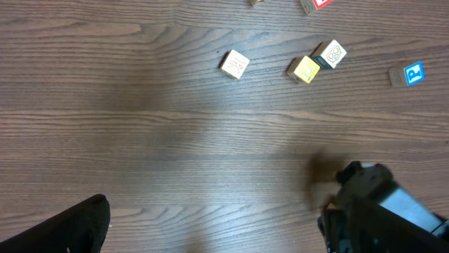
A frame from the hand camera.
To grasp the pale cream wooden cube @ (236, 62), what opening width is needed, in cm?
3.0 centimetres.
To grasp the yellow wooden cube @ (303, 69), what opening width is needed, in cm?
3.7 centimetres.
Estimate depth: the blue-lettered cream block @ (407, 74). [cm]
34.8 centimetres.
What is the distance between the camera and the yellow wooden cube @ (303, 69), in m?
0.327 metres.
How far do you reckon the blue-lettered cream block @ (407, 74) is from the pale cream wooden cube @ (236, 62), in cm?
26.9 centimetres.
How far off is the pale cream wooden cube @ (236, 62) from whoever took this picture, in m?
0.314 metres.
